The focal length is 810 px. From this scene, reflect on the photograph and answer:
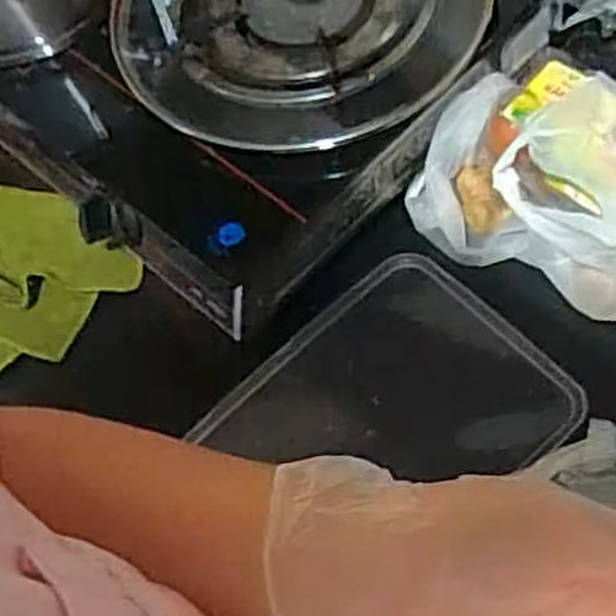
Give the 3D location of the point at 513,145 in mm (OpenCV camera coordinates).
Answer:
(147, -113, 573)

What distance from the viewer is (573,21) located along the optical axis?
65.2 centimetres

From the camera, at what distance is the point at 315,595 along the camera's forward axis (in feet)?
0.861

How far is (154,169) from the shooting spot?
30.63 inches

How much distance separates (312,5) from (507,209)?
0.721ft

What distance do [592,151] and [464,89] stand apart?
0.121m

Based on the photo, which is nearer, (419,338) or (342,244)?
(342,244)

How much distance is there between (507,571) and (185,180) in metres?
0.587

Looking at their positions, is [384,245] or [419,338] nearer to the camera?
[384,245]

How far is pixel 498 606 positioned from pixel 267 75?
1.627 feet

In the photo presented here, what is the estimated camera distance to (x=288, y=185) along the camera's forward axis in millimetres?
601

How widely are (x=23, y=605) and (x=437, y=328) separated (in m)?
0.558

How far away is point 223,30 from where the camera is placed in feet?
2.164

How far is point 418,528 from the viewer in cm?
24.1

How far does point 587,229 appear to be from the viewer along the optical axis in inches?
21.55

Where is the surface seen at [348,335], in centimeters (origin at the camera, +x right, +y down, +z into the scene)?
(4.0, 2.6, 74.3)

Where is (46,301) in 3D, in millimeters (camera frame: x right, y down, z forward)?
(-199, 0, 694)

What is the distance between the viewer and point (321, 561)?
261 mm

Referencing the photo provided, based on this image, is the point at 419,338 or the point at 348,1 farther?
the point at 419,338

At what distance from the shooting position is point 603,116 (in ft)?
1.842

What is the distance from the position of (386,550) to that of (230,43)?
0.506 m
